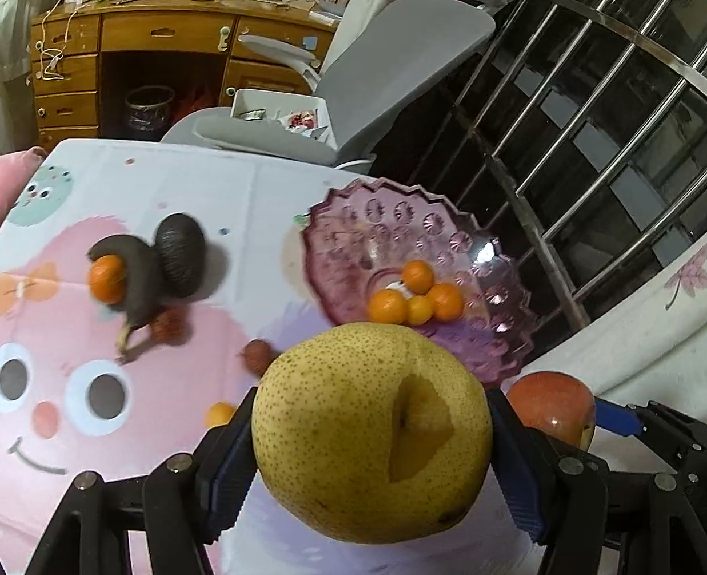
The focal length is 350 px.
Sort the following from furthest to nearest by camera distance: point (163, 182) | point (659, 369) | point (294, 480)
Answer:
1. point (163, 182)
2. point (659, 369)
3. point (294, 480)

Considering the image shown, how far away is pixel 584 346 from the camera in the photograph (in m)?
0.29

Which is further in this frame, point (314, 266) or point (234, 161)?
point (234, 161)

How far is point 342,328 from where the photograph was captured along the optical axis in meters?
0.10

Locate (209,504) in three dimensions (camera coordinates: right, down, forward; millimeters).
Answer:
(-33, 48, 63)

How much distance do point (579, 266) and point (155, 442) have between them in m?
0.59

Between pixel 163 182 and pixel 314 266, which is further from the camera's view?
pixel 163 182

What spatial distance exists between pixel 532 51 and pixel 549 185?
316mm

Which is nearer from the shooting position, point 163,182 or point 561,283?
point 163,182

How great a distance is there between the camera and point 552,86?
0.50 meters

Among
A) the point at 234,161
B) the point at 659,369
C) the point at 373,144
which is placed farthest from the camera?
the point at 373,144

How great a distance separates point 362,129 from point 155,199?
37.1 centimetres

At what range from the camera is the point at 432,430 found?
81mm

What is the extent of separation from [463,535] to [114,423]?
0.33 metres

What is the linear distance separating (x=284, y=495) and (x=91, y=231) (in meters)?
0.39

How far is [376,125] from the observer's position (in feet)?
1.89

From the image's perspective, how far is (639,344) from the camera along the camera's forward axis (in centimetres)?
22.8

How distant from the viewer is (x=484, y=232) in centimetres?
44.2

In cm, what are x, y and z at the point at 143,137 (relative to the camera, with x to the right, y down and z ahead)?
(-91.3, -65.6, 122.6)

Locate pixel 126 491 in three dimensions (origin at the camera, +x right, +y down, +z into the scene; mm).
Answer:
(-59, 50, 65)

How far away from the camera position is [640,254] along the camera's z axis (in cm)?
35.5

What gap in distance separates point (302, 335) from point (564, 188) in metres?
0.47

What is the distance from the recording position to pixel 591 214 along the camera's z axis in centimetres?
44.4
